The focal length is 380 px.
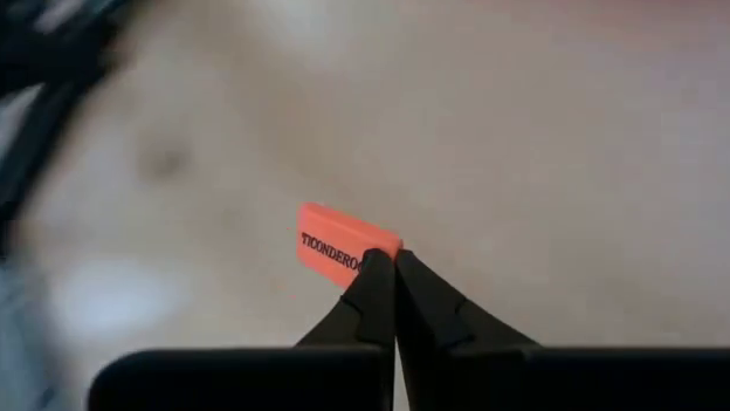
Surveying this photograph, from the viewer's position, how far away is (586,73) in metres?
0.176

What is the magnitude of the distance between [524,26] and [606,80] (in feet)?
0.165

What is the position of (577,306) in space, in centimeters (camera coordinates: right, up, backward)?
(9.0, -4.3, -16.2)

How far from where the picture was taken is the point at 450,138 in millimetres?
204

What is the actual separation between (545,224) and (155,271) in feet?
0.981

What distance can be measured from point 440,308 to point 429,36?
192 mm

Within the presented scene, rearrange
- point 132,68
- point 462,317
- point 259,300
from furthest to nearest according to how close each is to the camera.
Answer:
point 132,68, point 259,300, point 462,317

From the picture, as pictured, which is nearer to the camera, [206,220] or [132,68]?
[206,220]

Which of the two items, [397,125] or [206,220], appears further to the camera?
[206,220]

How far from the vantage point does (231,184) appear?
0.937ft

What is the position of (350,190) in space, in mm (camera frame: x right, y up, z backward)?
(-9, 9, -231)

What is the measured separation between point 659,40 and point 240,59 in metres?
0.273

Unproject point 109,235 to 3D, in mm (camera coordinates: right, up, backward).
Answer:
(-248, -29, -362)

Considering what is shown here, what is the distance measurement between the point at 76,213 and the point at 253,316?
29.1 cm

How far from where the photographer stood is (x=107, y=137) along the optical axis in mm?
398

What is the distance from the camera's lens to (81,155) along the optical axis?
1.380 ft

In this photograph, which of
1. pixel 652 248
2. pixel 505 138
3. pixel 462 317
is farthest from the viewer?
pixel 505 138

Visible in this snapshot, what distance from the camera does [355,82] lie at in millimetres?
243

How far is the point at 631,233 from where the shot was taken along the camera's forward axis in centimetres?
15.7

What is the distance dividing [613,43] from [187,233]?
301 millimetres

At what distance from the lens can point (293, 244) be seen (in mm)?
245

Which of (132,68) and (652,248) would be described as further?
(132,68)

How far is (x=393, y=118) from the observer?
0.224 m
